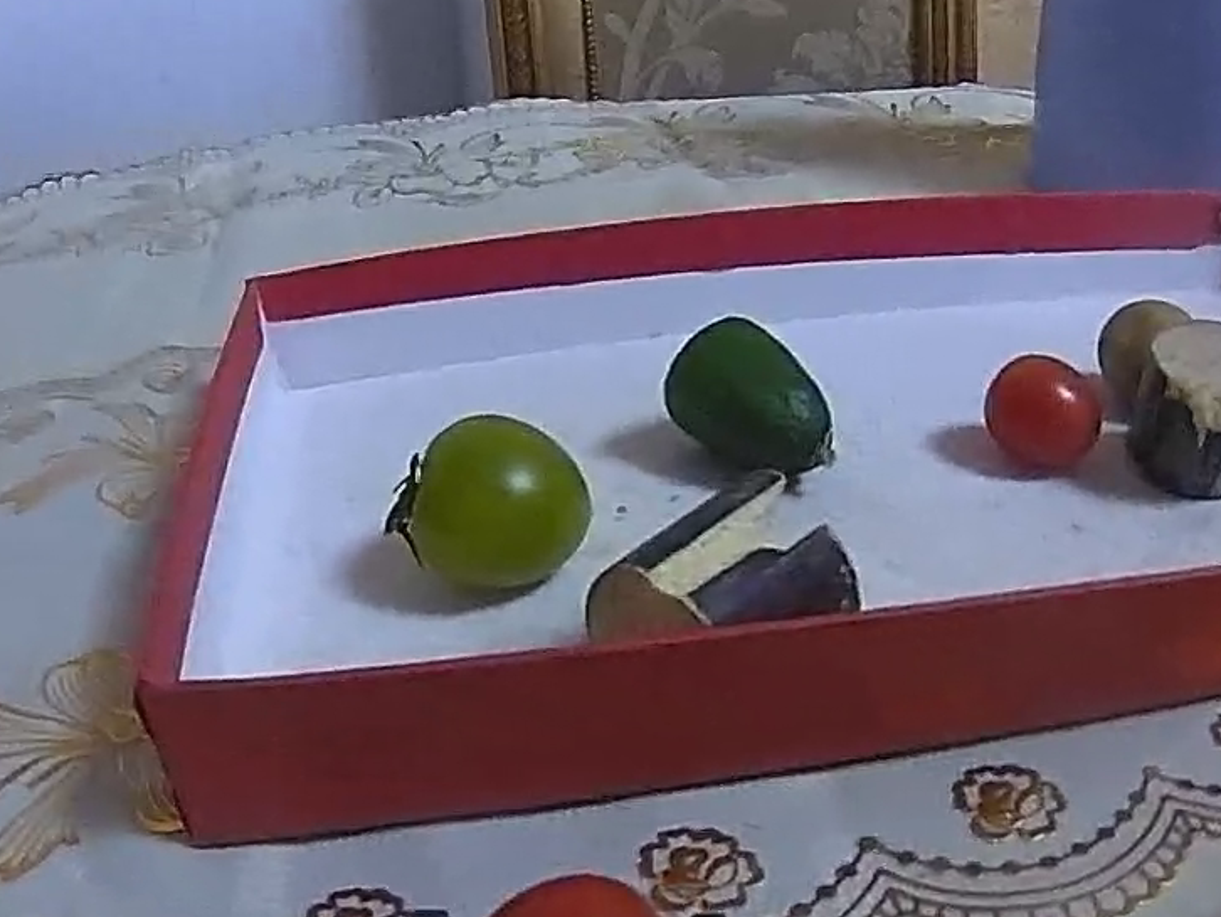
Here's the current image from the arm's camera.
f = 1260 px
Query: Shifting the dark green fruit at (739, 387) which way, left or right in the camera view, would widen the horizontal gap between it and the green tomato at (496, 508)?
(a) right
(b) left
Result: (a)
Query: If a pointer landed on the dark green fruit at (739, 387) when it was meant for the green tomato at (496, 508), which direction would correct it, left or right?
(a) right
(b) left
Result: (b)
